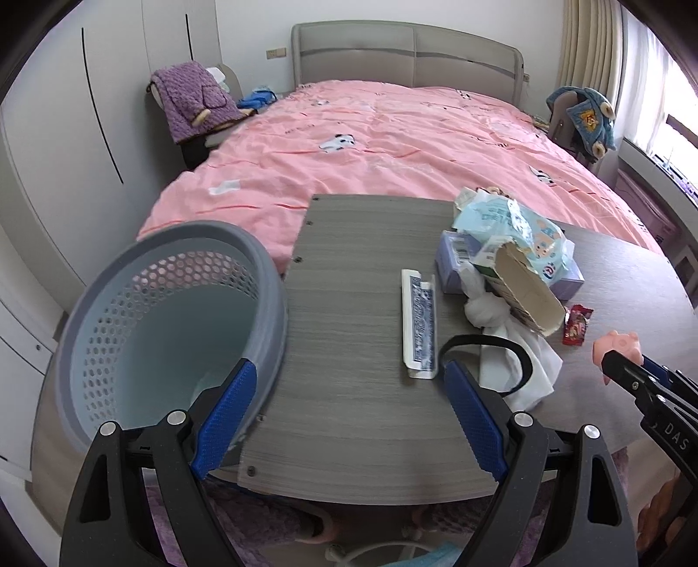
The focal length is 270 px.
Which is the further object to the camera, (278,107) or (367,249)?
(278,107)

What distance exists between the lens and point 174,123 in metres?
0.884

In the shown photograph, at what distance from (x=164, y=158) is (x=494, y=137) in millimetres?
1700

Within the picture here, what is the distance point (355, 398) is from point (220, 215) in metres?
0.406

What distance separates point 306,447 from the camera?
5.79 inches

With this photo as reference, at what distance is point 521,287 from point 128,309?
0.410m

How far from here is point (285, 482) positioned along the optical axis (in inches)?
5.21

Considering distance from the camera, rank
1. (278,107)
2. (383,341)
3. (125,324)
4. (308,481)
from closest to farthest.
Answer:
(308,481) < (383,341) < (125,324) < (278,107)

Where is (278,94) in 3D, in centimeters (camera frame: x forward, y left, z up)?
(166.9, 59.2, 165.4)

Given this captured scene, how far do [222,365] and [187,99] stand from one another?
1274 mm

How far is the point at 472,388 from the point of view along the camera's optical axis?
3.42 inches

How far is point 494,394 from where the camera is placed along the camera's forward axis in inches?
3.21

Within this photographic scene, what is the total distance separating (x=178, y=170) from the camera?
1.295m

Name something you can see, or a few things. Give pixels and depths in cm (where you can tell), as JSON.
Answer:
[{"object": "blue patterned card box", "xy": [419, 323], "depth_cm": 18.2}, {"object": "desk", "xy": [349, 305], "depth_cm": 21.2}, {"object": "red candy wrapper", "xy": [576, 323], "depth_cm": 17.6}, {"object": "pink toy", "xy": [620, 345]}, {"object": "grey basket", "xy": [109, 279]}, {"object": "white cloth", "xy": [541, 366], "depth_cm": 15.6}]

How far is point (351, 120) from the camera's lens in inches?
30.09

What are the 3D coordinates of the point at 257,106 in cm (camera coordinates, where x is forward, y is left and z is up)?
(131.1, 59.1, 121.7)

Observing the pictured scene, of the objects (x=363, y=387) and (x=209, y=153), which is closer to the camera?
(x=363, y=387)

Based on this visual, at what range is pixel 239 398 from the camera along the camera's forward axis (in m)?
0.092
